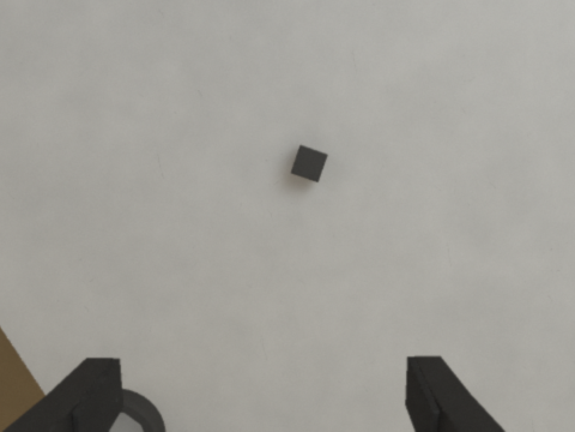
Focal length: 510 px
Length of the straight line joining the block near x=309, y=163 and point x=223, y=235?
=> 0.102 m
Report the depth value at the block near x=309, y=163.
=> 0.416 m
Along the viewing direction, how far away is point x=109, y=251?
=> 0.457 m
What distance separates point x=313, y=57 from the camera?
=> 0.425 m
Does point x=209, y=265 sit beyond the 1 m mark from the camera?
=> no
